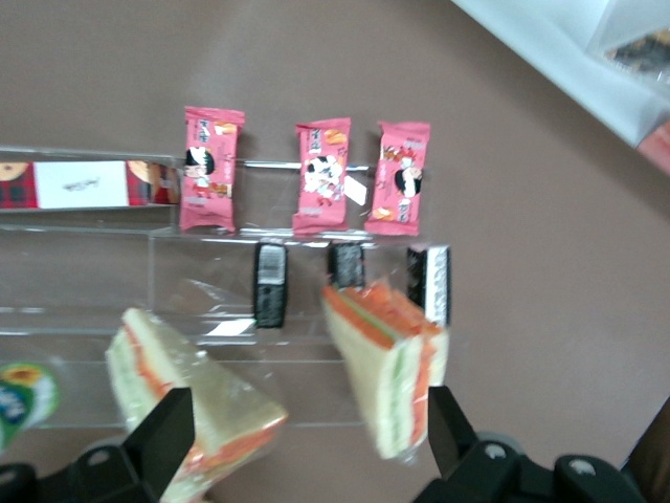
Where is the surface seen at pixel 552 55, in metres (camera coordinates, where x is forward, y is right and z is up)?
(0.500, 0.266, 0.246)

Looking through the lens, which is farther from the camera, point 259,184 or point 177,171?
point 259,184

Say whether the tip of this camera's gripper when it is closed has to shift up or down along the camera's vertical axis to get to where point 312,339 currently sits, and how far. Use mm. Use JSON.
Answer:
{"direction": "down", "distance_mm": 51}

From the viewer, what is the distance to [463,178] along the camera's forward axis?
499 millimetres

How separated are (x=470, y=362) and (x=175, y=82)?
49.0 centimetres

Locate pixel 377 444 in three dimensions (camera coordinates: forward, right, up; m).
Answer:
(0.308, 0.029, -0.148)

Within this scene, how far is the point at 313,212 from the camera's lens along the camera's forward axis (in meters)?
0.414

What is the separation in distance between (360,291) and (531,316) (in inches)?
12.05

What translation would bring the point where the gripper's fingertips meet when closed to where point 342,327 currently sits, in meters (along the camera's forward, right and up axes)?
(0.134, 0.012, -0.001)

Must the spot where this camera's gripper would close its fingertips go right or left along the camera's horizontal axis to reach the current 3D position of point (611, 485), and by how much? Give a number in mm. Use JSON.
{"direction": "right", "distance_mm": 67}

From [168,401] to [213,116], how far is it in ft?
1.126

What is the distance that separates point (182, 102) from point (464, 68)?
337 millimetres

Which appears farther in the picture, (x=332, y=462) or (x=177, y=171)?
(x=332, y=462)

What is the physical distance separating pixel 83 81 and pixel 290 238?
28.8 centimetres

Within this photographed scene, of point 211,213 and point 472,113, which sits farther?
point 472,113

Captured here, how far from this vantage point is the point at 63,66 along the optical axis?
17.36 inches

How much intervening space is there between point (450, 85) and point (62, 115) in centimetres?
44.9

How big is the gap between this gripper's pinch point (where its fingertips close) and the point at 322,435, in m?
0.385

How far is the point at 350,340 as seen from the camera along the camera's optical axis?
0.918 ft

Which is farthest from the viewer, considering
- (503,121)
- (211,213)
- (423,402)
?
(503,121)

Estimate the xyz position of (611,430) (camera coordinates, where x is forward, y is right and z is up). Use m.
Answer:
(0.543, 0.370, -0.242)

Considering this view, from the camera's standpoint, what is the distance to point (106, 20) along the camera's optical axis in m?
0.443

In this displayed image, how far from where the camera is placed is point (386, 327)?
0.851ft

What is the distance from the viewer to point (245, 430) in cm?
26.1

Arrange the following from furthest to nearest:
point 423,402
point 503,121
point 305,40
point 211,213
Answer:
1. point 503,121
2. point 305,40
3. point 211,213
4. point 423,402

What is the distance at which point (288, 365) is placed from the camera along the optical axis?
48.8 centimetres

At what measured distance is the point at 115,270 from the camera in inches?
18.07
